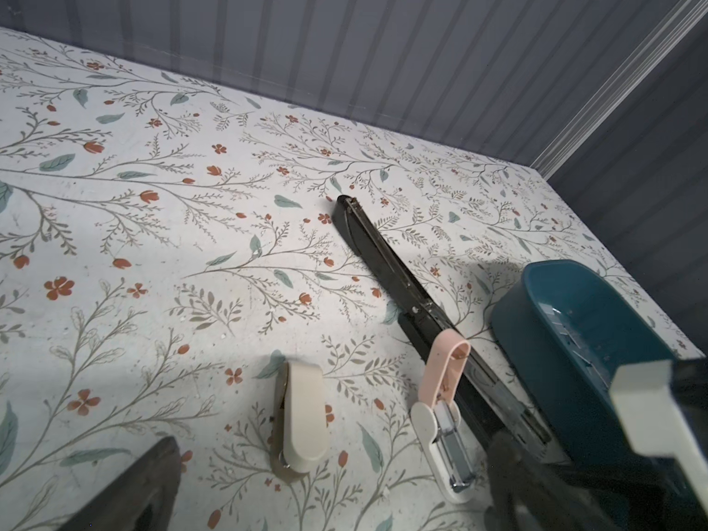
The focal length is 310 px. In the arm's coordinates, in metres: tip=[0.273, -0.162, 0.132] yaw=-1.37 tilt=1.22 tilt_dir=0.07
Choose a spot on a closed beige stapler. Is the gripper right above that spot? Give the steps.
Closed beige stapler: pixel (302, 415)
Where the gripper would land: (259, 514)
Offset right in the image ≈ 0.012 m
Offset up in the image ≈ 0.040 m
Image right, in the arm's axes = (cos(yaw), sin(yaw)) = (cos(-1.37), sin(-1.37)) = (0.199, -0.980)
Image up, in the arm's axes = (-sin(yaw), cos(yaw)) = (0.980, 0.199)
Move = offset right × image right + offset up × image up = 0.012 × (0.199, -0.980) + 0.040 × (0.980, 0.199) = (0.042, -0.004) m
Target = tip + move = (0.273, -0.162) + (0.042, -0.004) = (0.315, -0.166) m
Length of the move = √(0.042² + (-0.004)²) = 0.042 m
Lined up (within 0.02 m)? 0.042 ≥ 0.02, so no
